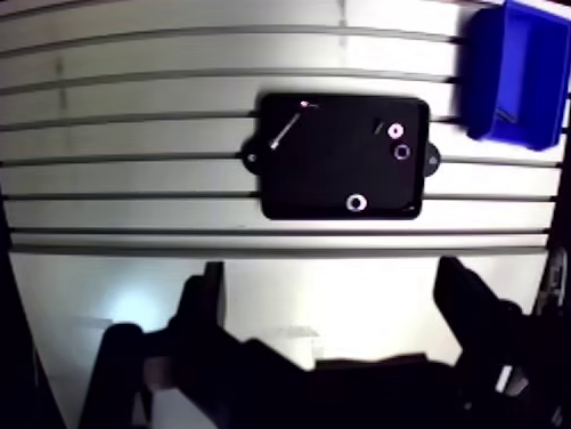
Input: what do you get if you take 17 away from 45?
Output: taking 17 away from 45 leaves 28.
Input: If I'm looking through this camera, how far away is the tray located at (333,177)?
Output: Close to 20.8 inches.
Input: In this picture, how far from the camera is pixel (505,106)?
Output: 19.7 inches.
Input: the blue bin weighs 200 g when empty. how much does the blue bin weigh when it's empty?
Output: 200 g
Input: If I'm looking through this camera, how far away is the bolt located at (283,130)?
Output: 19.6 inches.
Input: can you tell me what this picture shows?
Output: a gripper's dark fingers reach toward a pale slatted surface holding a black tray of small metal parts, with a blue bin off to the upper right.
Input: If you measured from the camera, would pixel (245,330) or the blue bin located at (480,71) be closer?
Output: Closer: the blue bin located at (480,71)
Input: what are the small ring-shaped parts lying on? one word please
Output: tray
